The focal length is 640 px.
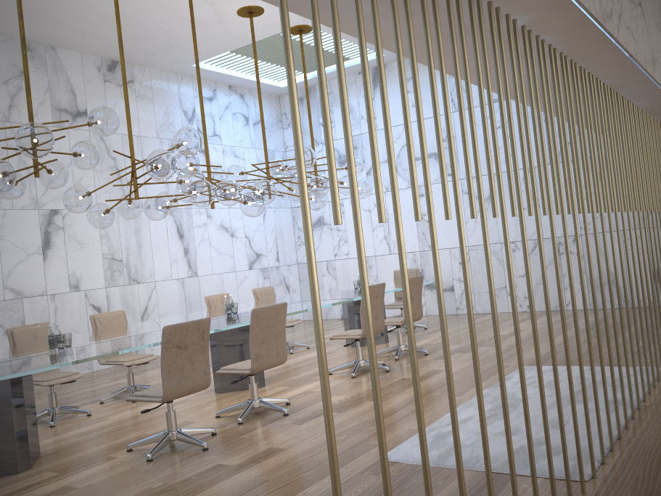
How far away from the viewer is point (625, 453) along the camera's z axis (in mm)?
3921

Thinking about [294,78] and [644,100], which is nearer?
[294,78]

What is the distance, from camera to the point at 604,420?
4558 mm

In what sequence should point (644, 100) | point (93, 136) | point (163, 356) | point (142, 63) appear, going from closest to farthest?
1. point (163, 356)
2. point (644, 100)
3. point (93, 136)
4. point (142, 63)

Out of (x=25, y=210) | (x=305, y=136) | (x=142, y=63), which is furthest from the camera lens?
(x=305, y=136)

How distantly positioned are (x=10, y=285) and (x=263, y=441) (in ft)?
18.2

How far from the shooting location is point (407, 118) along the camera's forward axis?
2.13m

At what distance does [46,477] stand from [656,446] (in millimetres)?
4153

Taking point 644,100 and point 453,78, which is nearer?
point 644,100

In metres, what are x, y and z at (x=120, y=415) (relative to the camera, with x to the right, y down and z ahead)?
(-2.13, 1.69, 6.51)

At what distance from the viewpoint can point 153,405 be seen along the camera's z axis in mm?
6809

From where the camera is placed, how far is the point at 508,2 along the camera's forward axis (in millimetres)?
3108

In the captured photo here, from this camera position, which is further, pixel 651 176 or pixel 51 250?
pixel 51 250

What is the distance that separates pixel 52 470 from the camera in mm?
4817

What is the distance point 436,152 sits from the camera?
12198 mm

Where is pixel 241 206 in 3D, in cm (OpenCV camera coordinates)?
(-95, -44, 684)

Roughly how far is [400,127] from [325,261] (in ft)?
10.7

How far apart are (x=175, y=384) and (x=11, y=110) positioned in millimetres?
6169

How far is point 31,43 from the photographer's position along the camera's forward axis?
9.44m

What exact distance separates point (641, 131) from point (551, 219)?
336 cm

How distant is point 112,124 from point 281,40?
573 centimetres

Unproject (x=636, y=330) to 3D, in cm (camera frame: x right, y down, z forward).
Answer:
(234, 63, 497)

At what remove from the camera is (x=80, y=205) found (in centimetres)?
632
